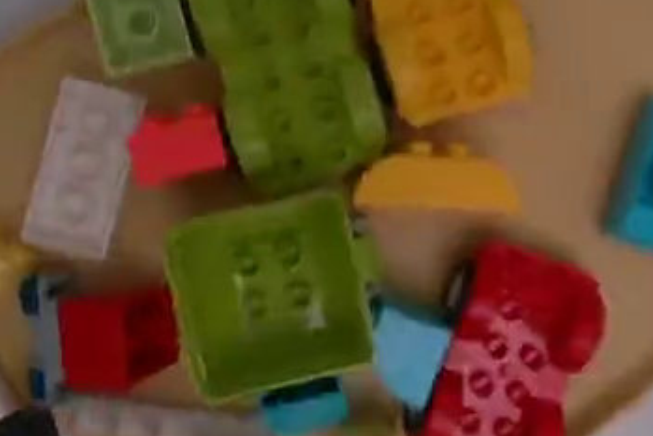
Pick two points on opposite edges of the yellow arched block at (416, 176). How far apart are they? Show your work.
Real size ~ 5.5 cm
Endpoints: (364, 174), (510, 180)
Size in pixels = sqrt((510 - 364)**2 + (180 - 174)**2) = 146 px
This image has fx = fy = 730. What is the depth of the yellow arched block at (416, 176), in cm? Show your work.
Distance from the camera = focal length * real size / size in pixels = 730 * 5.5 / 146 = 27.5 cm
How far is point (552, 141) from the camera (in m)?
0.311
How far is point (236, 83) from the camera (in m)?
0.268
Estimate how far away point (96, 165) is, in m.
0.278
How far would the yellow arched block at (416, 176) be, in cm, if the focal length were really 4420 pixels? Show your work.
Distance from the camera = focal length * real size / size in pixels = 4420 * 5.5 / 146 = 166.5 cm
